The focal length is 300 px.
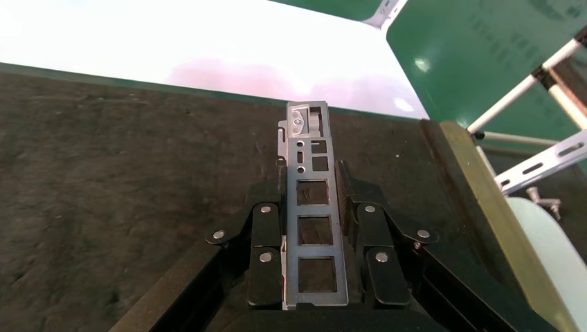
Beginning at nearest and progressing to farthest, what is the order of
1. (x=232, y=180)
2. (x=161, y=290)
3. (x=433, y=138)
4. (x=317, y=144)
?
(x=161, y=290)
(x=317, y=144)
(x=232, y=180)
(x=433, y=138)

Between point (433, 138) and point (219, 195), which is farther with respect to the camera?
point (433, 138)

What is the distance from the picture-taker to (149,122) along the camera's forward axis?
0.777 ft

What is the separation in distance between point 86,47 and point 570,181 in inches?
57.81

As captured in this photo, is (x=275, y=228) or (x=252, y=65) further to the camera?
(x=252, y=65)

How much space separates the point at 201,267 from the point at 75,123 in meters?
0.191

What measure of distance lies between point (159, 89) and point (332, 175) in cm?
18.5

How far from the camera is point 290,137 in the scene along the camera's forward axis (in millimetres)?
173

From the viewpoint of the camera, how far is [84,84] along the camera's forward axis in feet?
0.775

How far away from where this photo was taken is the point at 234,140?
25.4 centimetres

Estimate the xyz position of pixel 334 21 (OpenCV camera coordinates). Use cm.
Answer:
(8.9, -32.5, 65.8)

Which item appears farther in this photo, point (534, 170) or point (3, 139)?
point (534, 170)

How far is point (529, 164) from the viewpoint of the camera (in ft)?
1.412

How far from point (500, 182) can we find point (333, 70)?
1.118 feet

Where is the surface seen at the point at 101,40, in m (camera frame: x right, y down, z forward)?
(-0.250, -0.168, 0.387)

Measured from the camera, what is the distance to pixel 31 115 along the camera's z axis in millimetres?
209

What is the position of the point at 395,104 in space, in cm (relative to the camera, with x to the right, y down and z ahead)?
(20.0, -13.0, 59.5)

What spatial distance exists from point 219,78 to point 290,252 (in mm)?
374

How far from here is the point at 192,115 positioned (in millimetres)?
254

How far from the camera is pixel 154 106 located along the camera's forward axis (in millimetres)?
246

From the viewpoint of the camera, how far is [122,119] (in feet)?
0.754

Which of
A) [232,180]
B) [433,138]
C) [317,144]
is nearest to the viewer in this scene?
[317,144]

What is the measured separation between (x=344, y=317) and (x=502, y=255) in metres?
0.280
